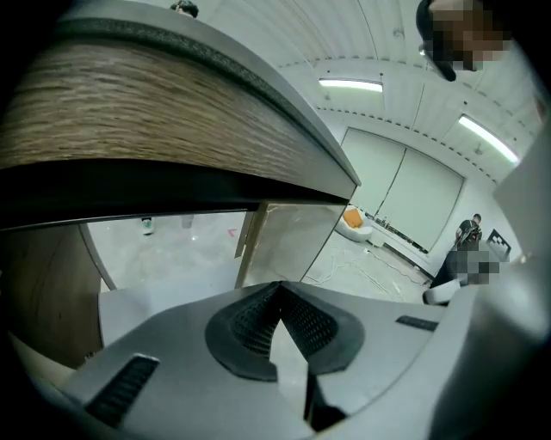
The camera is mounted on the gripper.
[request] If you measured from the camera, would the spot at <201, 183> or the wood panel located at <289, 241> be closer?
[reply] The spot at <201, 183>.
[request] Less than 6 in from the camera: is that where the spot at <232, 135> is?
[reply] Yes.
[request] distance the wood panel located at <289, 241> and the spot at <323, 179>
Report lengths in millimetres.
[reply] 115 mm.
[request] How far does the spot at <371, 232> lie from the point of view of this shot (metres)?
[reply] 2.247 m.
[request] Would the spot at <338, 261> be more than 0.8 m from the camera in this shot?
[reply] Yes.
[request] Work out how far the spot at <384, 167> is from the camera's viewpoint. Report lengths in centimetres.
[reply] 264.9 cm.
